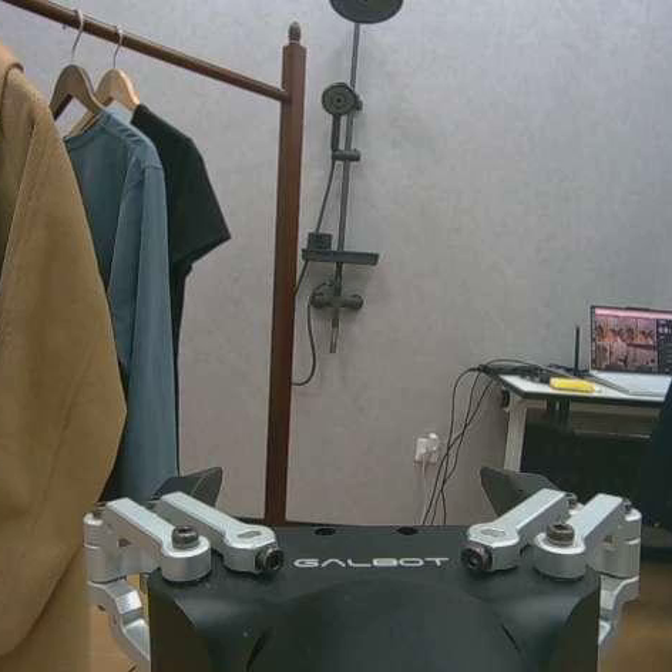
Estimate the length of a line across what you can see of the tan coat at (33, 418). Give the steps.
True size: about 62.4 cm
Edges: (26, 638), (45, 104)
Apparent size = sqrt((45 - 26)^2 + (638 - 104)^2) = 534 px
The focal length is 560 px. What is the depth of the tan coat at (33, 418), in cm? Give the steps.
Distance = focal length * true size / apparent size = 560 * 62.4 / 534 = 65.4 cm
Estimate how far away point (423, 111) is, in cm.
206.1
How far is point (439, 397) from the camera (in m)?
2.186
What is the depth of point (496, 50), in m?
2.028
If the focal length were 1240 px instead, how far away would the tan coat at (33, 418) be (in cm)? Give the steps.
Distance = focal length * true size / apparent size = 1240 * 62.4 / 534 = 144.9 cm
